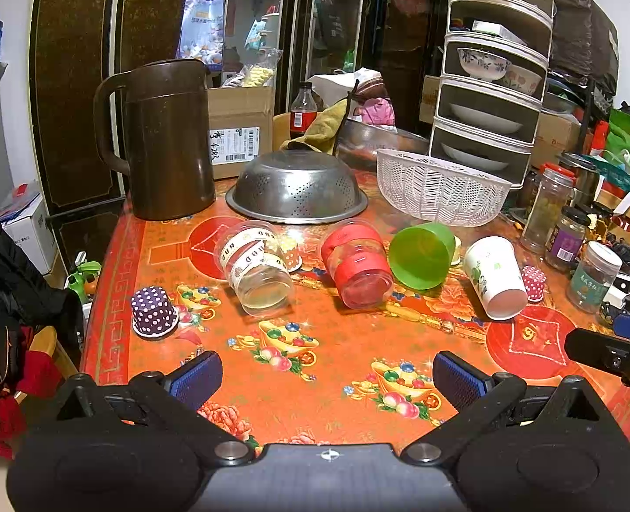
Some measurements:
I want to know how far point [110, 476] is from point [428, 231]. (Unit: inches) ~13.5 in
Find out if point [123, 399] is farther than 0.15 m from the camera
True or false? False
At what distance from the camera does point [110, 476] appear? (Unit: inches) ~1.6 in
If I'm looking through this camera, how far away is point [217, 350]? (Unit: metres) ~0.275 m
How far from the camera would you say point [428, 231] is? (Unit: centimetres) ~33.6 cm
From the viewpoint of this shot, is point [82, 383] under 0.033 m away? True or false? False
